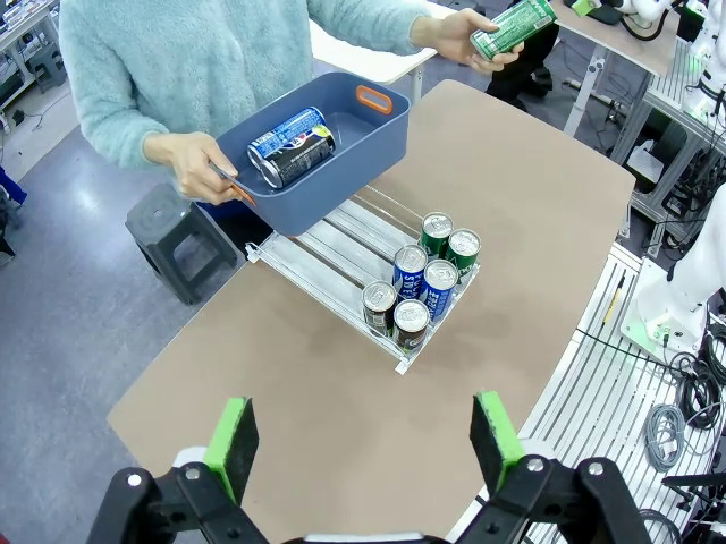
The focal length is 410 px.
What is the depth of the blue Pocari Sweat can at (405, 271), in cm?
61.5
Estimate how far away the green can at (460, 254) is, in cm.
64.8
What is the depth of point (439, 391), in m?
0.659
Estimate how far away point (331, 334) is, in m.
0.714
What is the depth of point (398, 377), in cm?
67.3
